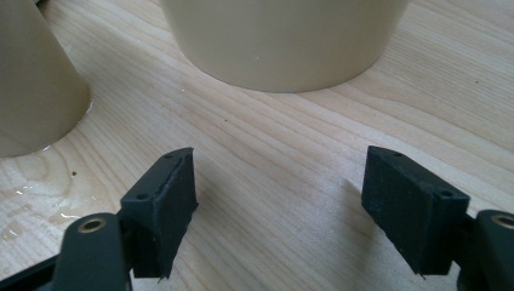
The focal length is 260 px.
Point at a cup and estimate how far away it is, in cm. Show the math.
Pixel: (44, 89)
Edges: (44, 20), (44, 146)
Span in pixels = 146 - 20 = 126 px
Physical span ≈ 5.3 cm
Distance from the camera = focal length × physical span / span in pixels = 260 × 5.3 / 126 = 10.9 cm
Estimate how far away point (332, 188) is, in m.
0.109
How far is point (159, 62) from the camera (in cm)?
14.6
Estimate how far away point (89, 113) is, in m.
0.129
